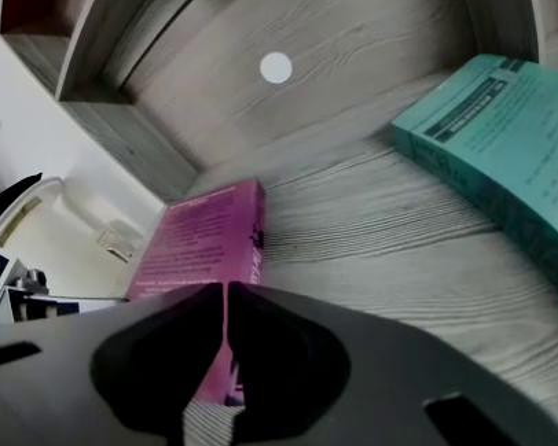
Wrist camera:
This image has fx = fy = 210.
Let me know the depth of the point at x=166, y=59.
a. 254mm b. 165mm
a. 254mm
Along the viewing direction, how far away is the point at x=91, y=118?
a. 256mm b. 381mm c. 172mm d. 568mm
a. 256mm
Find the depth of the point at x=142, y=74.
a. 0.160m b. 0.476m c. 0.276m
c. 0.276m
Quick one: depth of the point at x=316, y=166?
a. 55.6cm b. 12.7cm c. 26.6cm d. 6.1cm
c. 26.6cm
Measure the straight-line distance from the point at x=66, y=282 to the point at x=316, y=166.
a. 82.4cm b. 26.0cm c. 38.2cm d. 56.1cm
a. 82.4cm
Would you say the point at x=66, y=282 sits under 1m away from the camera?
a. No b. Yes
b. Yes
